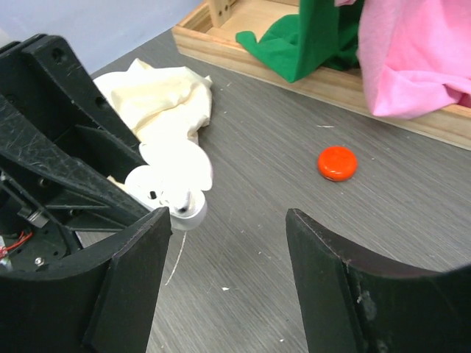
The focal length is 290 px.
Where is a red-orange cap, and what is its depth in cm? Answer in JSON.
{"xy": [337, 163], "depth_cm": 37.1}
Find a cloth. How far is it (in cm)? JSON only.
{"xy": [414, 51], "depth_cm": 38.3}
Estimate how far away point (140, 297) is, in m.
0.10
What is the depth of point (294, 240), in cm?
13.0
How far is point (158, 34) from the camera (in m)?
0.67
